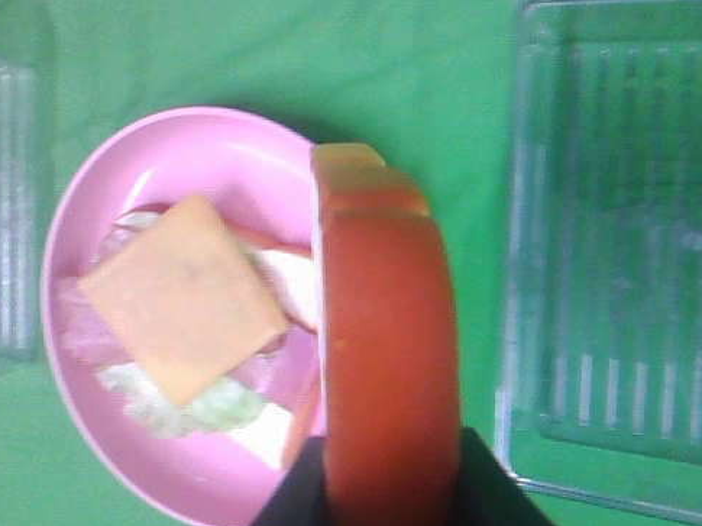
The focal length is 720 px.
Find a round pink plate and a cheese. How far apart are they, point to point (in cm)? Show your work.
Round pink plate: at (238, 157), depth ≈ 35.5 cm
Cheese: at (183, 297), depth ≈ 34.5 cm
Offset in the image plane ≈ 7.3 cm
Depth offset = 35.5 - 34.5 = 1.0 cm
Distance = √(offset in the image plane² + depth offset²) = √(7.3² + 1.0²) = 7.4 cm
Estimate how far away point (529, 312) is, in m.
0.323
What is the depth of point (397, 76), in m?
0.335
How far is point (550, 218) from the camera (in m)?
0.316
